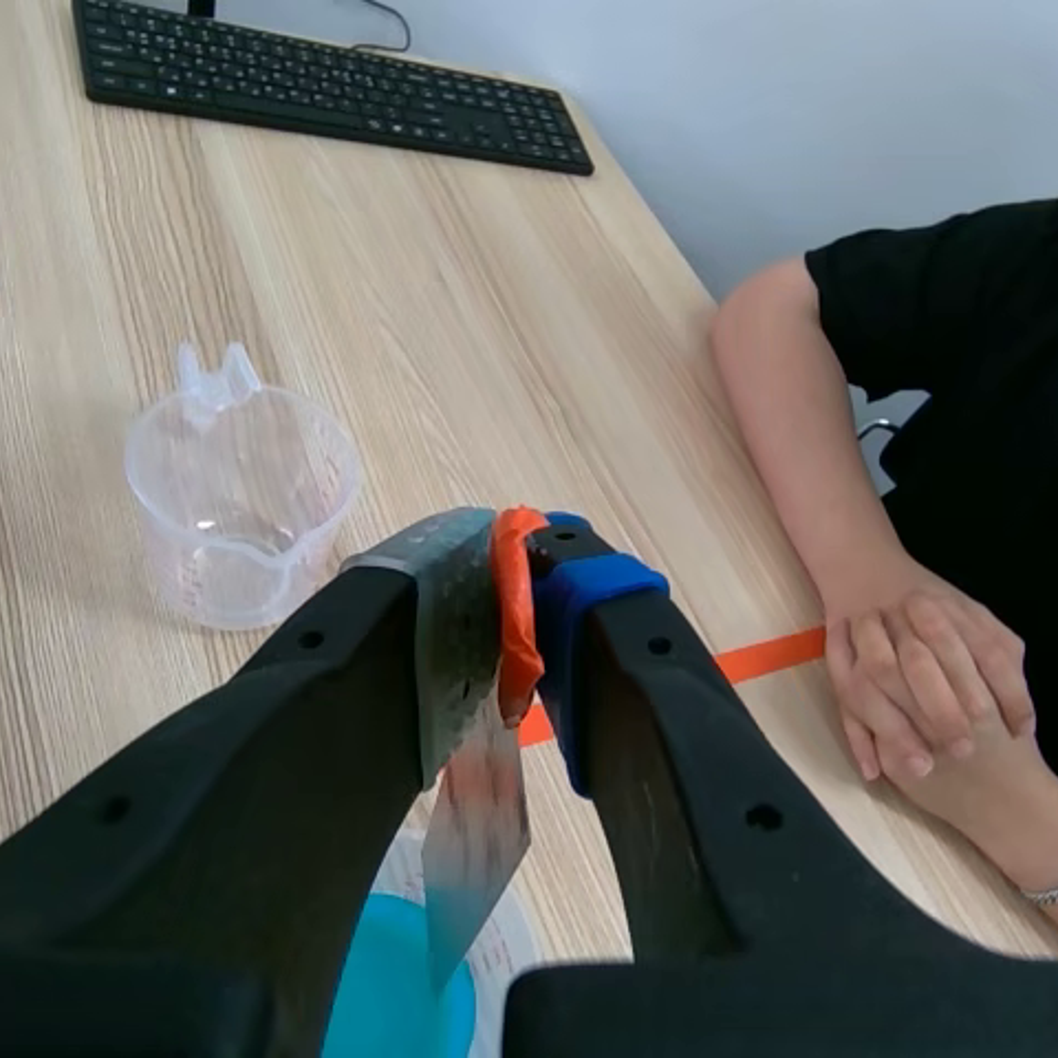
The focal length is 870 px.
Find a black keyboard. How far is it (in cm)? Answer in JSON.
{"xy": [146, 56], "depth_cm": 62.8}
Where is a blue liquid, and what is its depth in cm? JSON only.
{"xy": [391, 1012], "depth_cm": 32.1}
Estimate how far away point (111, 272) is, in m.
0.510
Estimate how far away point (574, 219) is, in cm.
75.2
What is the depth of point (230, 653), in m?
0.400
